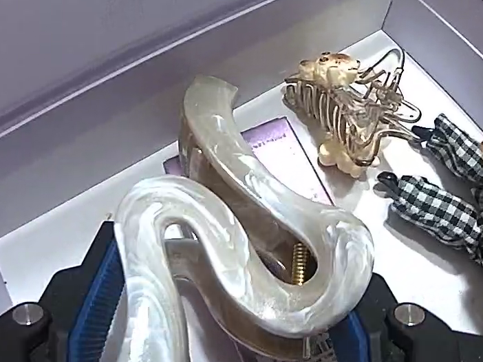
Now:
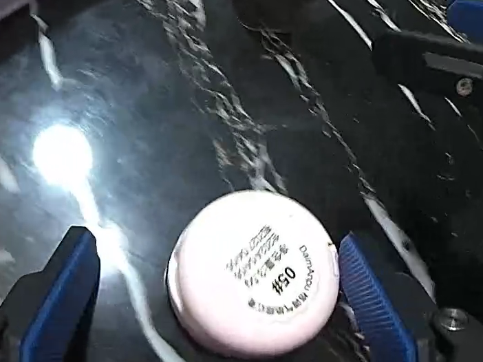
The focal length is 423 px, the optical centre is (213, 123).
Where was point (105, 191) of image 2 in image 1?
out of view
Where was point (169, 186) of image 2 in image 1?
out of view
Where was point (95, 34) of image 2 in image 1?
out of view
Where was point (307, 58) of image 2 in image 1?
out of view
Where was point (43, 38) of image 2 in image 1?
out of view
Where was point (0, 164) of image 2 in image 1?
out of view
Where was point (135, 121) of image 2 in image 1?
out of view
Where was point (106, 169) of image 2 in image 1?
out of view
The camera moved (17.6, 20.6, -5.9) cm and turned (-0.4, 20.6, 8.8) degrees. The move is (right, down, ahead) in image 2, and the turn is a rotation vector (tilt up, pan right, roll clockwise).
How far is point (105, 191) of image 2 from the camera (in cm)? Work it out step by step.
Same point in image 1: out of view, so can't triangulate
Depth ≈ 13.6 cm
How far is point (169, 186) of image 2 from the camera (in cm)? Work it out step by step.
Same point in image 1: out of view, so can't triangulate
Depth ≈ 14.3 cm
